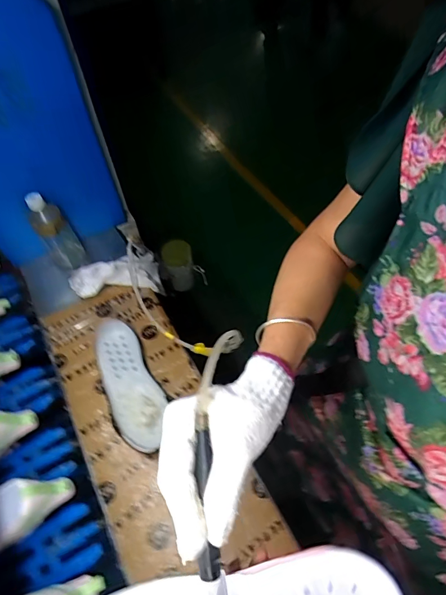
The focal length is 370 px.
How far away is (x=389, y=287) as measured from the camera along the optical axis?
0.894ft

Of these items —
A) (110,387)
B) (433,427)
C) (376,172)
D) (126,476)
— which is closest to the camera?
(433,427)

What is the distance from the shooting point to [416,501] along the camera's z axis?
34.1 cm

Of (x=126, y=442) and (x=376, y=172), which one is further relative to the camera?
(x=126, y=442)

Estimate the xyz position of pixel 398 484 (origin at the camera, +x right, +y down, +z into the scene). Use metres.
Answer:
(0.165, 0.176, 0.349)

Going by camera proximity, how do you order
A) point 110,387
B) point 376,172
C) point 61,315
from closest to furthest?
point 376,172
point 110,387
point 61,315

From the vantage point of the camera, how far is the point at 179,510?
26.5 centimetres

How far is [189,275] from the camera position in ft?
3.08

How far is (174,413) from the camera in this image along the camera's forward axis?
0.962 ft

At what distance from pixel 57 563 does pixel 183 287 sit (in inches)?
24.20

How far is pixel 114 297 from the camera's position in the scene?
0.80 meters

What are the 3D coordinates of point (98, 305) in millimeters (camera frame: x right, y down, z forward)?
(-262, 16, 780)

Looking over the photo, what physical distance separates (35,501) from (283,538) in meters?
0.36

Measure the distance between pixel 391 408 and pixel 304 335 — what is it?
0.355ft

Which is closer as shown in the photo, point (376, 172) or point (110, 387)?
point (376, 172)

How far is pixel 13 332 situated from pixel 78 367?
199mm

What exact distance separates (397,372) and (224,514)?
15.9 centimetres

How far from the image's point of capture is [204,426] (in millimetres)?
284

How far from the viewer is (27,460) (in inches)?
25.45

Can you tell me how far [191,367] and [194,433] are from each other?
41.9 cm

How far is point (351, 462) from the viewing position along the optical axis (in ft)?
1.38

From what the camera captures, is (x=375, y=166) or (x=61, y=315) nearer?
(x=375, y=166)

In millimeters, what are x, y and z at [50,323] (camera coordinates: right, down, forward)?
(-350, 52, 753)
